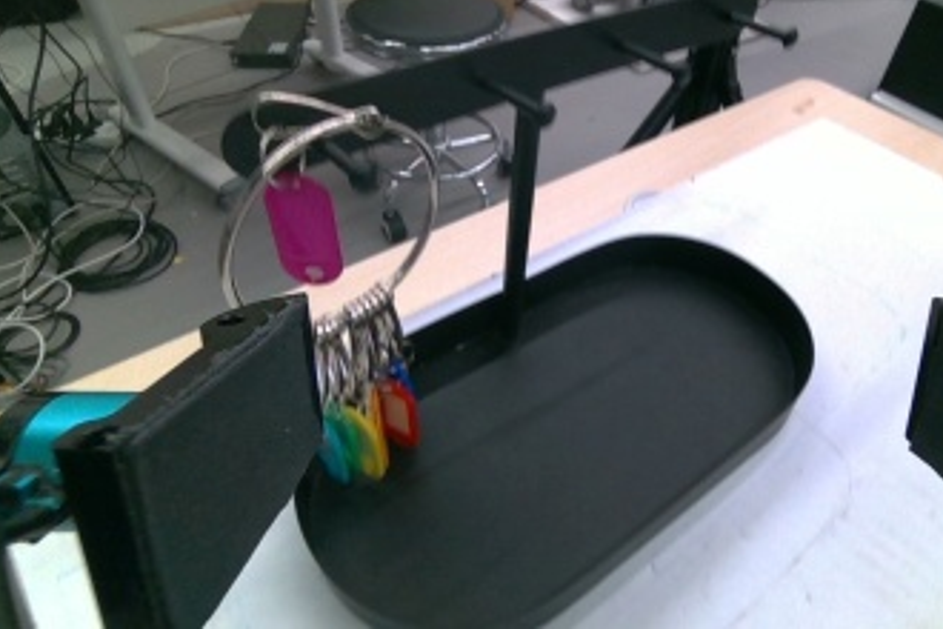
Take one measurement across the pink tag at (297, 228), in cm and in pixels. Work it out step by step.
True size ≈ 1.9 cm
Edges: (276, 234), (331, 220)
Size in pixels = sqrt((331 - 276)^2 + (234 - 220)^2) = 57 px
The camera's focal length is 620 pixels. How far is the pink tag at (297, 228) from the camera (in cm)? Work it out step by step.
Distance = focal length * true size / size in pixels = 620 * 1.9 / 57 = 20.7 cm
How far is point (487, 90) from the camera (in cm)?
22.8
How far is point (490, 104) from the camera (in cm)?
23.3
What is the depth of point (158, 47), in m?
2.018
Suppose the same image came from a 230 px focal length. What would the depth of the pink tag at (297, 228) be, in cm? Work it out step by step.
Distance = focal length * true size / size in pixels = 230 * 1.9 / 57 = 7.7 cm
